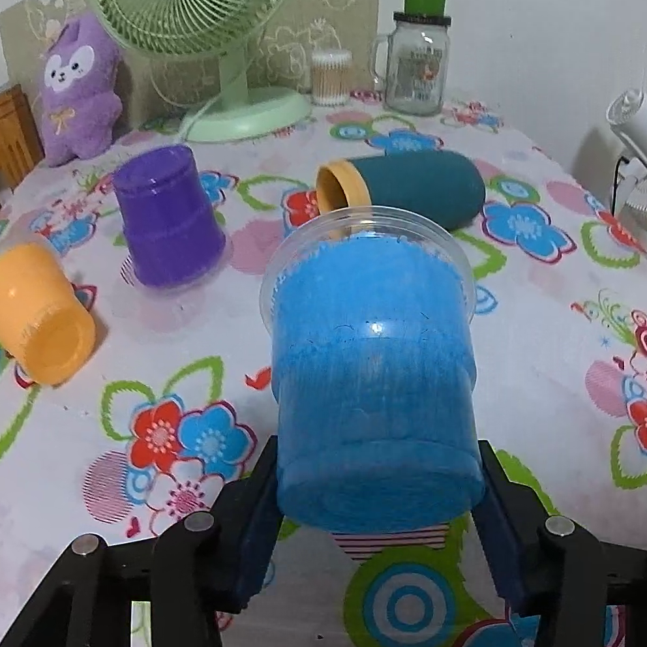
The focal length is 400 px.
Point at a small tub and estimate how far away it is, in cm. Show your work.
Location: (368, 293)
Edges: (272, 374), (474, 364)
Apparent span = √((474 - 272)² + (374 - 364)²) = 202 px
True span ≈ 5.5 cm
Depth = focal length · true span / apparent span = 400 · 5.5 / 202 = 10.9 cm
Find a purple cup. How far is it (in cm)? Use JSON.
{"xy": [173, 234], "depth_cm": 21.2}
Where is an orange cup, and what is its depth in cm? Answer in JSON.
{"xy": [35, 334], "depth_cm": 15.7}
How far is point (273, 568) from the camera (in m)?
0.14
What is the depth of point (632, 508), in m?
0.16
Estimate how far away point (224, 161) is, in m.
0.36
